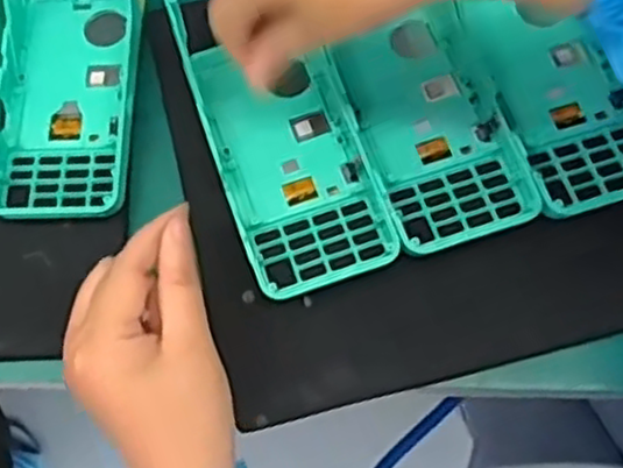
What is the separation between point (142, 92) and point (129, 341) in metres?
0.177

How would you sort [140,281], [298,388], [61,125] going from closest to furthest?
[140,281] → [298,388] → [61,125]

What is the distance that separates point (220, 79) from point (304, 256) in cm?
11.2

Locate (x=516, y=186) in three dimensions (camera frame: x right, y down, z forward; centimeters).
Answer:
(10.6, -2.6, 43.3)

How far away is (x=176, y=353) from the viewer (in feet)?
1.175

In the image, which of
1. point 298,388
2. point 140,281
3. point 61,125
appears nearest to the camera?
point 140,281

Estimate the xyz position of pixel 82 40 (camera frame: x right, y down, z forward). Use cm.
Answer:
(-13.7, -11.6, 46.4)

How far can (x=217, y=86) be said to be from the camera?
450 millimetres

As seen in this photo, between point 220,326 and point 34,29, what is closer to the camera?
point 220,326

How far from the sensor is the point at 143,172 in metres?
0.458

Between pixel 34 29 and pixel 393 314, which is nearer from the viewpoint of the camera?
pixel 393 314

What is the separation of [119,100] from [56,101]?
38mm

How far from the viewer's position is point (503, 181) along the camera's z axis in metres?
0.437

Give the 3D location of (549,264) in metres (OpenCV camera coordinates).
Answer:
(0.122, 0.014, 0.439)

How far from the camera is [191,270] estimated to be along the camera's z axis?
374 mm

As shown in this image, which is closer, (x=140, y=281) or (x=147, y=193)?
(x=140, y=281)

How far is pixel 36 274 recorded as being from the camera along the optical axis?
1.374 feet

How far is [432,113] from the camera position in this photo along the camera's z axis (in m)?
0.448

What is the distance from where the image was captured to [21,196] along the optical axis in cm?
44.0

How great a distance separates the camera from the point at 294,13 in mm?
354

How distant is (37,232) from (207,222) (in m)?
0.091

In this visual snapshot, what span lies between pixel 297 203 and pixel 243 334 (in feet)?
0.243

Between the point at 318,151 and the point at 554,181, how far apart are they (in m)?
0.124
